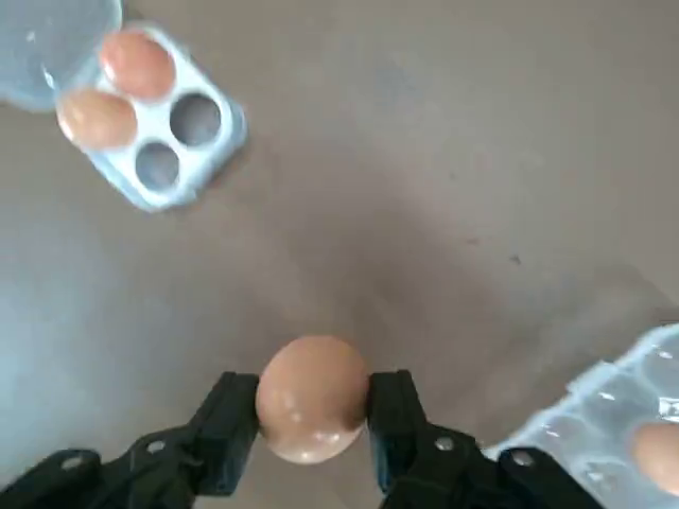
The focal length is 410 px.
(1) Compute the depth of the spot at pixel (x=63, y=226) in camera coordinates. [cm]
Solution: 35.5 centimeters
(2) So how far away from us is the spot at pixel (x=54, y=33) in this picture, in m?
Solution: 0.282 meters
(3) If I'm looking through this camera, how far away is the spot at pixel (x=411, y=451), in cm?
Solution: 10.0 centimeters
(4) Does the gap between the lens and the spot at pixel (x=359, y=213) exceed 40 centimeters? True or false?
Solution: false
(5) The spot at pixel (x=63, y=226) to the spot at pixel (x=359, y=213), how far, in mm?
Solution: 260 millimeters
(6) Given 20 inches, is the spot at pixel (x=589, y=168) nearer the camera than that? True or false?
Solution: true
